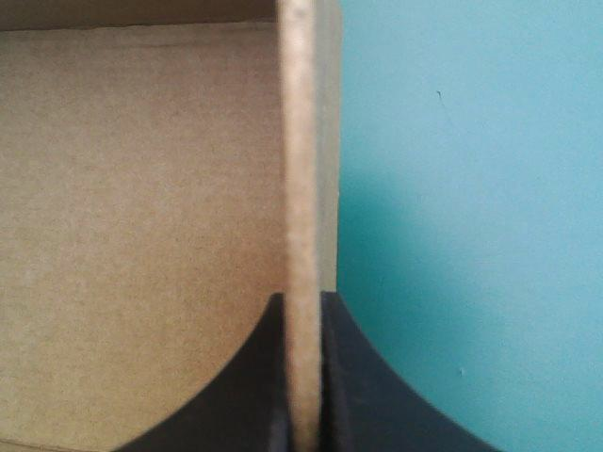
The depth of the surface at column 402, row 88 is 30.2 centimetres.
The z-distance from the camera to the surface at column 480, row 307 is 27.2 centimetres.
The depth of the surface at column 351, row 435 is 6.3 centimetres.
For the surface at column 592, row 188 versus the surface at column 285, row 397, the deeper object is the surface at column 592, row 188.
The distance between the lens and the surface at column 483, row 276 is 27.4 centimetres.
